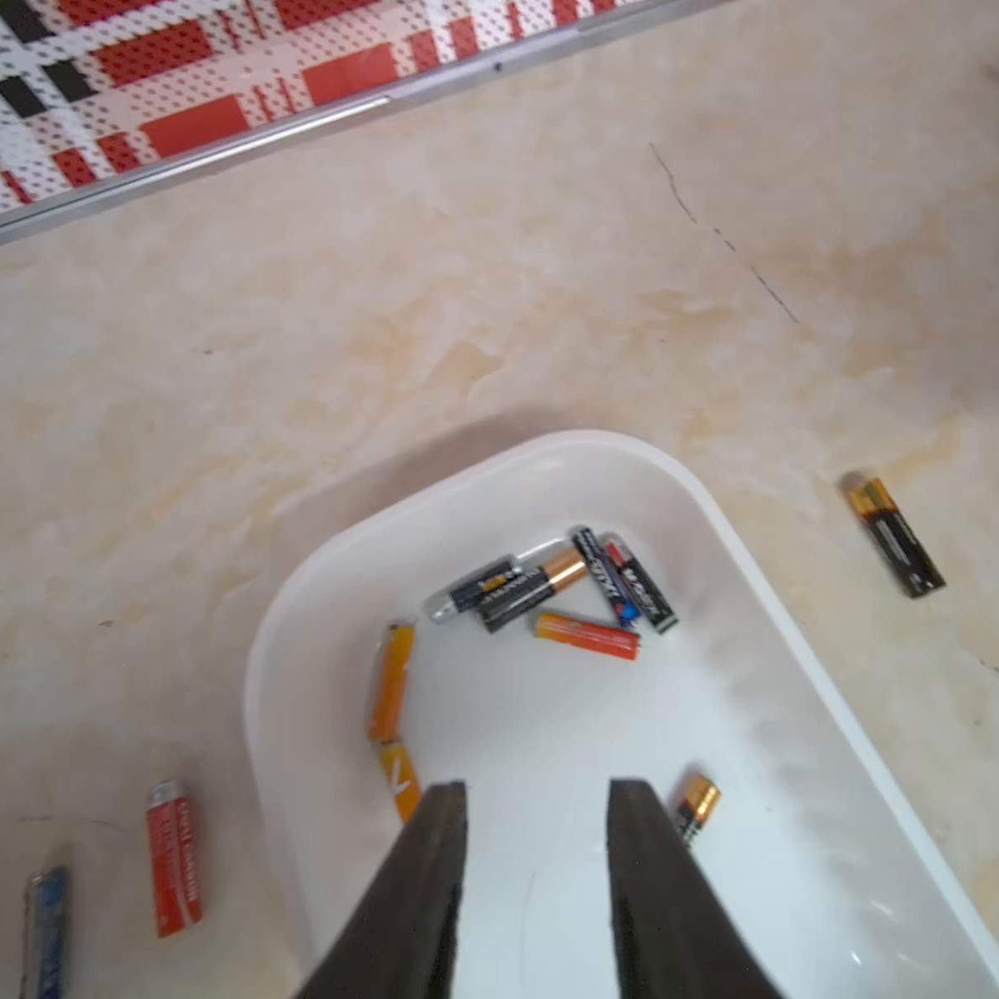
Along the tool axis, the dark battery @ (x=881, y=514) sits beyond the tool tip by 149 mm.
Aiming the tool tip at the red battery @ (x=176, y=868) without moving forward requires 130 mm left and 121 mm down.
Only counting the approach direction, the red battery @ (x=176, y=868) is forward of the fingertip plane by 63 mm.
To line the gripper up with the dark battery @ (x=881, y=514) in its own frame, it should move 153 mm right and 29 mm down.
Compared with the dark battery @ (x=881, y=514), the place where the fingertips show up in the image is lower.
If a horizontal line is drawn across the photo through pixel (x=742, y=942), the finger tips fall above it.
